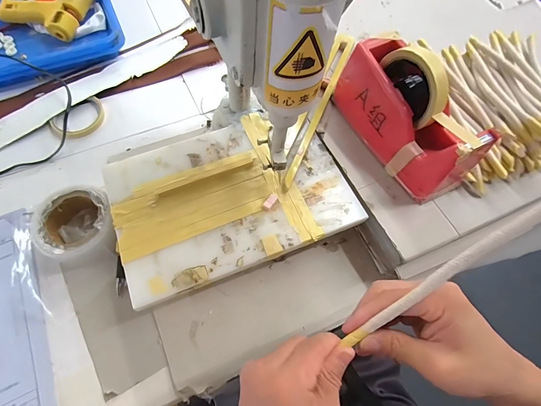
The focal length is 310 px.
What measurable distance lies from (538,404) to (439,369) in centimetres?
9.3

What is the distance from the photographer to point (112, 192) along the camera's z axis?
0.380 meters

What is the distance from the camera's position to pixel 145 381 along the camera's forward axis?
1.138 feet

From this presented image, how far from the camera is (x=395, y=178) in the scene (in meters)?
0.418

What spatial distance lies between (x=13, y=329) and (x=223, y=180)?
31.8cm

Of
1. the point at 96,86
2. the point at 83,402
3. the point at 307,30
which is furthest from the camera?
the point at 96,86

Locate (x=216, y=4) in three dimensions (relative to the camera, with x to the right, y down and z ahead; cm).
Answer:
(-3.9, -14.2, 21.6)

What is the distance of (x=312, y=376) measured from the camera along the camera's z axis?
230 millimetres

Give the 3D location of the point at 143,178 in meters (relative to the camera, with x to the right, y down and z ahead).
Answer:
(-0.169, -0.033, 0.392)

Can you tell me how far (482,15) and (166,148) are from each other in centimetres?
58.6

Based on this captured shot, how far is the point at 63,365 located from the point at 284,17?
42.9 cm

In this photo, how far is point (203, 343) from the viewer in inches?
14.53

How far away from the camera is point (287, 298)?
402 millimetres

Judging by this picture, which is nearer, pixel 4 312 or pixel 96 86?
pixel 4 312

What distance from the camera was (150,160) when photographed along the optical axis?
403mm

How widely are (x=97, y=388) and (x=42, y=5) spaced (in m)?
0.637

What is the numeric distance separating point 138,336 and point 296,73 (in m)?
0.345

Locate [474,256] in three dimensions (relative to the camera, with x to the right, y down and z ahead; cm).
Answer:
(14.4, 3.8, 23.1)

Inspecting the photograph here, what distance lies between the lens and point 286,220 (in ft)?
1.255

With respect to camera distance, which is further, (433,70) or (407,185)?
(407,185)

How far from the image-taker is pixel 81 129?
482 mm

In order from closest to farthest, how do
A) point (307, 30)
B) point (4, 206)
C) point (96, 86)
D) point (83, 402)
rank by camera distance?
point (307, 30), point (83, 402), point (4, 206), point (96, 86)

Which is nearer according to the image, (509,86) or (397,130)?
(397,130)
